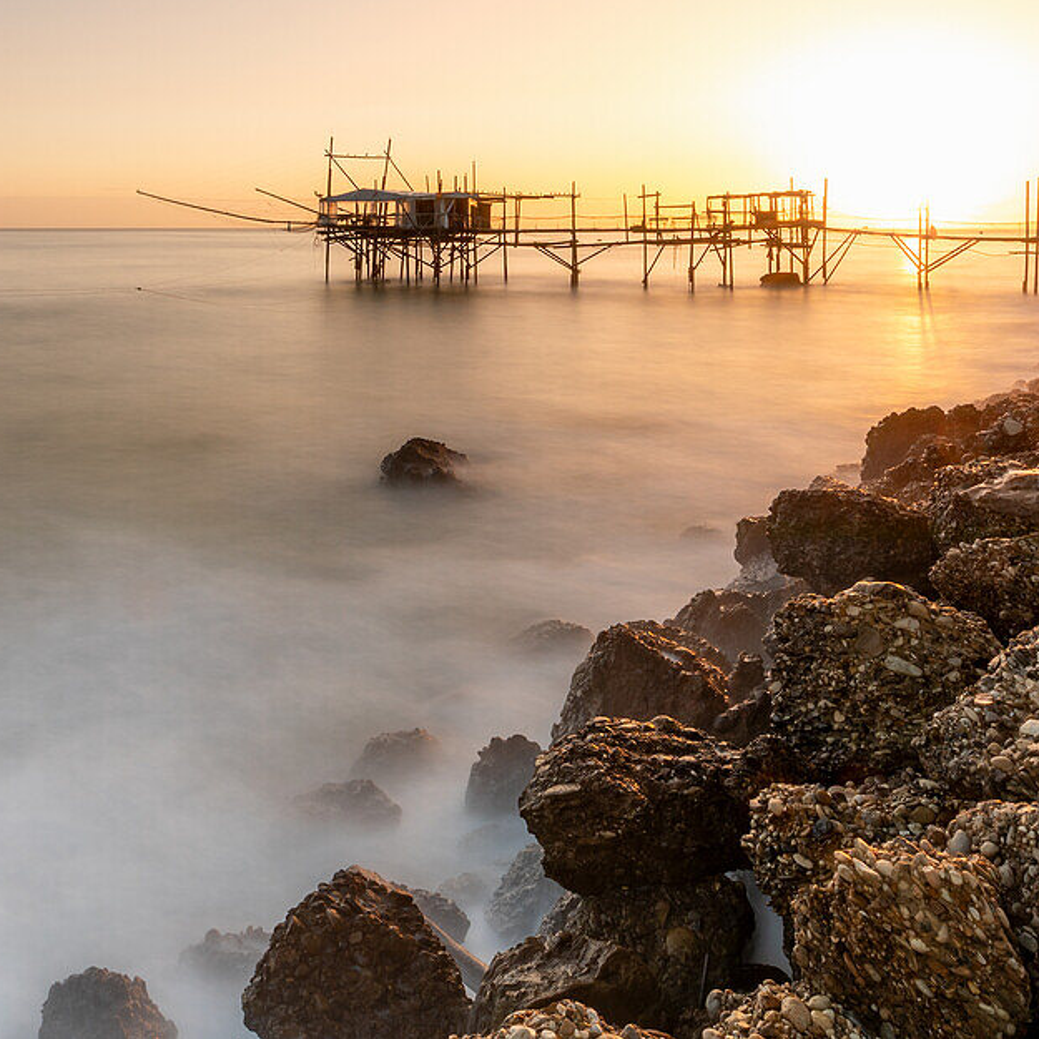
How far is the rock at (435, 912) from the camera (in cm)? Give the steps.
Opposite edges: (408, 889), (465, 942)
Physical span ~ 37.7 cm
Span in the image = sqrt((465 - 408)**2 + (942 - 889)**2) = 78 px
Focal length ~ 1060 px
Depth = focal length * physical span / span in the image = 1060 * 37.7 / 78 = 512.3 cm
